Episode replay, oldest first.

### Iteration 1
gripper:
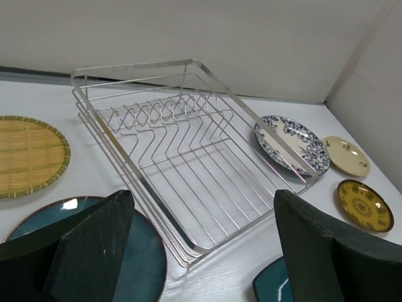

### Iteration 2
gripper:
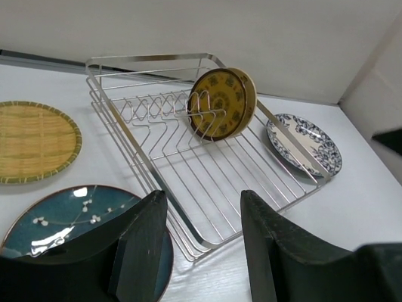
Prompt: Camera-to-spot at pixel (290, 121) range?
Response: about 802 mm

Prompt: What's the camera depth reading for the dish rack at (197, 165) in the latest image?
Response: about 597 mm

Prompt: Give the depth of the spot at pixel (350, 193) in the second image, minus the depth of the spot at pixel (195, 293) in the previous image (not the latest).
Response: 264 mm

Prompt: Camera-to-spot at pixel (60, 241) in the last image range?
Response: about 406 mm

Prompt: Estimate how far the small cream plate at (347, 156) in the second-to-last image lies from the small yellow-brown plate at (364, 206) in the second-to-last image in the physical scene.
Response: about 183 mm

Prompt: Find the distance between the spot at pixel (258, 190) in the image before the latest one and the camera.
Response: about 626 mm

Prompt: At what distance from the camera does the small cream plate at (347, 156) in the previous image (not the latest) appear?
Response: about 831 mm

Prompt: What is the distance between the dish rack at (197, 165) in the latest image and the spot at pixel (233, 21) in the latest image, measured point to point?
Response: about 380 mm

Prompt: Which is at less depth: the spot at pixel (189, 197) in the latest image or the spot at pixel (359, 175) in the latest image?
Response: the spot at pixel (189, 197) in the latest image

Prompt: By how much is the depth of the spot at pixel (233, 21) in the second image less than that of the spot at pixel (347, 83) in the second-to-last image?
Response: 278 mm

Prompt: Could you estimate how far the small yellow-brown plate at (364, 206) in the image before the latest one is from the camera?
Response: about 694 mm

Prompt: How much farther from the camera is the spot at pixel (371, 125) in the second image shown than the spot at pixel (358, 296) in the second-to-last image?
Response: 884 mm

